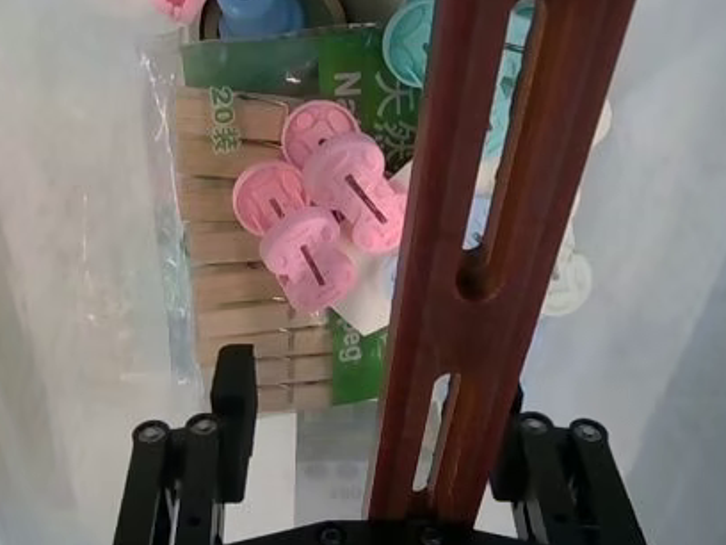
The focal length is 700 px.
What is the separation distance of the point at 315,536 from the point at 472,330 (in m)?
0.047

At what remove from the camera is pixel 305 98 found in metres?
0.225

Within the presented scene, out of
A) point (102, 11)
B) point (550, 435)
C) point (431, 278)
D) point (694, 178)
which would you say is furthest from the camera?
point (694, 178)

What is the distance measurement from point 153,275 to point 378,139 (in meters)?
0.101

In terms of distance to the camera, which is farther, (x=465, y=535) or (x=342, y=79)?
(x=342, y=79)

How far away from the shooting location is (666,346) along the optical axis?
310 mm

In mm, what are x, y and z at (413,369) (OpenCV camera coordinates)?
(8, 15, 110)

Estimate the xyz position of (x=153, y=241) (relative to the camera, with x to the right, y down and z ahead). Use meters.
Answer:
(-0.078, -0.012, 0.257)

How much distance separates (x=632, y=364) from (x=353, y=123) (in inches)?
6.90

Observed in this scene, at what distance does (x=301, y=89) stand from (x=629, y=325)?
0.175 m

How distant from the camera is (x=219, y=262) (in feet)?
0.815

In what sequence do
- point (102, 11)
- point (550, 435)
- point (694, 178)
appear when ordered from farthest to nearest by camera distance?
point (694, 178)
point (102, 11)
point (550, 435)

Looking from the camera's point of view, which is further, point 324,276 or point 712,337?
point 712,337

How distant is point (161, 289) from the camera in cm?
26.8

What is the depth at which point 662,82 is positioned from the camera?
24.9 cm

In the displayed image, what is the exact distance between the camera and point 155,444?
0.149 meters

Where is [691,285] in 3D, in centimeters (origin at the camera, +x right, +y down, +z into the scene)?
(13.3, 0.6, 29.3)

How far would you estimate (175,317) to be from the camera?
273mm

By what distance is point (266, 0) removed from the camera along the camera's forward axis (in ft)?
0.674

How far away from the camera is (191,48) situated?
0.216 metres

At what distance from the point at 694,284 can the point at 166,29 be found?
22.5 centimetres

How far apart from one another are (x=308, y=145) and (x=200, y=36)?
0.048 meters
